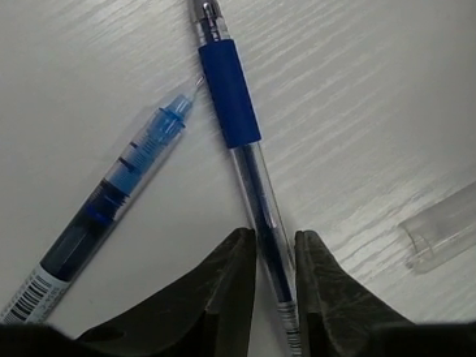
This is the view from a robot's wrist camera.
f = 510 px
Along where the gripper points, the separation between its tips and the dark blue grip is 3.3 centimetres.
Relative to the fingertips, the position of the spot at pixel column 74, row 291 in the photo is lower.
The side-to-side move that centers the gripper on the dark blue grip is 1.4 centimetres left.
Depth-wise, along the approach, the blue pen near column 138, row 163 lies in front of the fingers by 0.8 centimetres.
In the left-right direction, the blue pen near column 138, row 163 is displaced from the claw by 3.5 centimetres left.
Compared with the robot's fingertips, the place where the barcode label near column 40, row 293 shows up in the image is lower.
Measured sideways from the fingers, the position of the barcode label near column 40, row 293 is 5.9 centimetres left.
